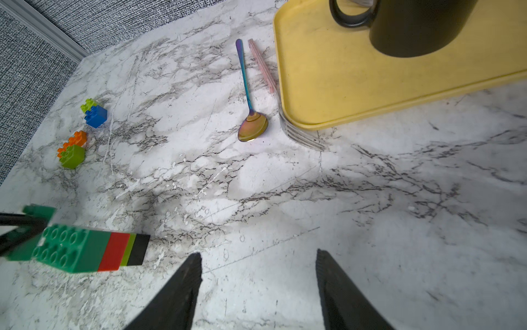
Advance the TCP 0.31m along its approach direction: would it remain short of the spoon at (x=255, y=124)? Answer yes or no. no
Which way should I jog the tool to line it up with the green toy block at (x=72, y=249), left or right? left
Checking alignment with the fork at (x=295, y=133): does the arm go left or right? right
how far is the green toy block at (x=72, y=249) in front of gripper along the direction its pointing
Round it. 4cm
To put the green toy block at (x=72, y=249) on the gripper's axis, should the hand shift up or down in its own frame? down
